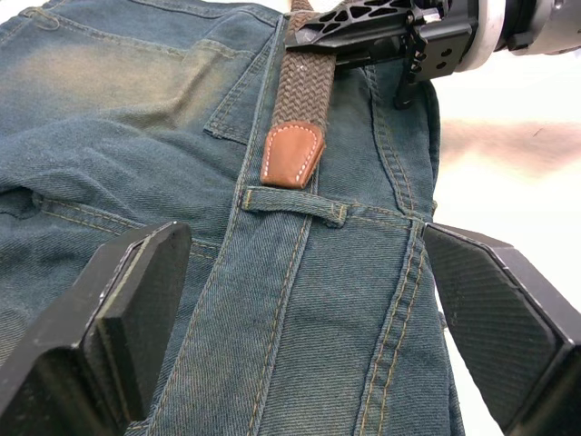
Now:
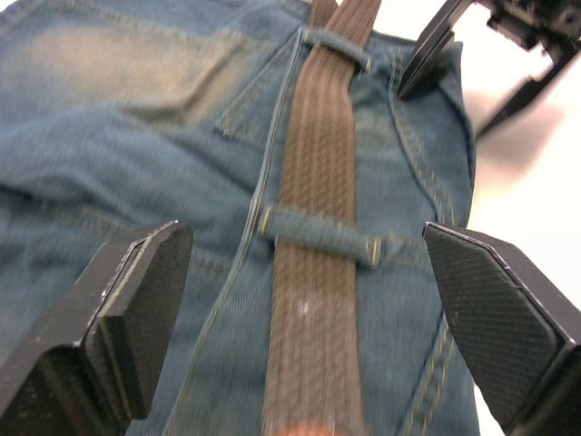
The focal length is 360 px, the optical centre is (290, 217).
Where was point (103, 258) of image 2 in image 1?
on the gripper
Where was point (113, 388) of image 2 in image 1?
on the gripper
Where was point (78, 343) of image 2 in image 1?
on the gripper
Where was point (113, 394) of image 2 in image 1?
on the gripper
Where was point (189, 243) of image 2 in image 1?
on the gripper
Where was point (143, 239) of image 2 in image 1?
on the gripper
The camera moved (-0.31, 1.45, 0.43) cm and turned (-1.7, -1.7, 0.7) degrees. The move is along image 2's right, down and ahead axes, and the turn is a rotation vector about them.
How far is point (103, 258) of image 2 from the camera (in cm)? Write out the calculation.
In image 1: it moves with the camera, so can't triangulate
Estimated depth ≈ 7.0 cm
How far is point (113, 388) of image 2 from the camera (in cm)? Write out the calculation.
In image 1: it moves with the camera, so can't triangulate
Estimated depth ≈ 6.1 cm
